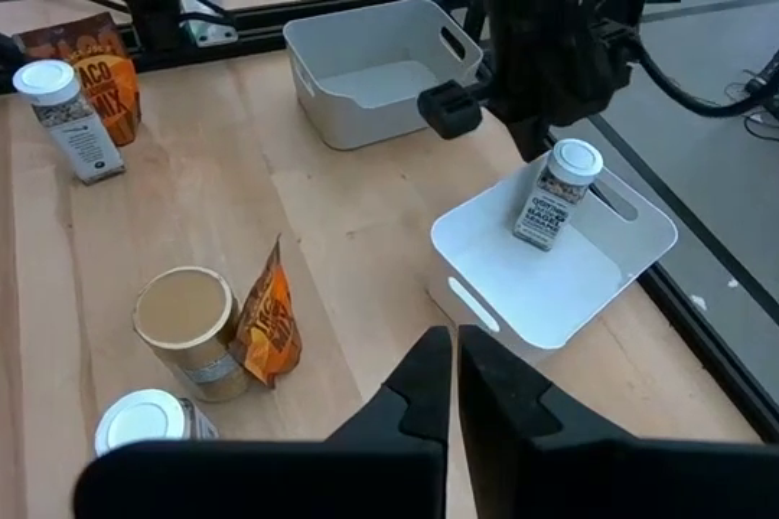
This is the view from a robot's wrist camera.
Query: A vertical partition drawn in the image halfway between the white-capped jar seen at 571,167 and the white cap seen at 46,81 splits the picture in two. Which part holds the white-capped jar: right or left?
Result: right
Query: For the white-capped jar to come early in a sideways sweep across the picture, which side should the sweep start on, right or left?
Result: right
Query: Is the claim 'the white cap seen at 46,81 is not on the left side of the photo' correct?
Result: no
